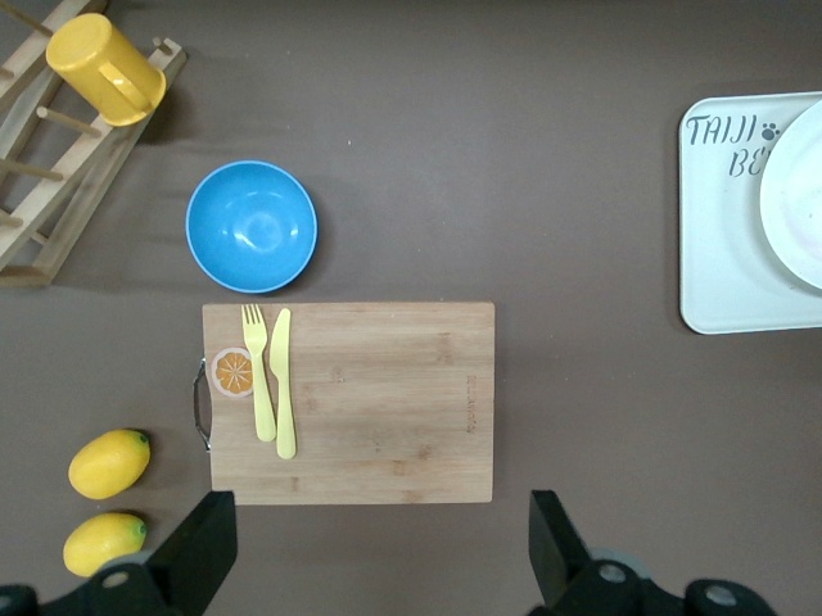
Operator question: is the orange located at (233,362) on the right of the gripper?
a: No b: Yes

a

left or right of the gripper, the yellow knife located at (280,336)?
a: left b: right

a

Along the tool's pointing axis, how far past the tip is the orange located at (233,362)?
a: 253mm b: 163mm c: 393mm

c

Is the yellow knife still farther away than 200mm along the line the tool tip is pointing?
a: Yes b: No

a

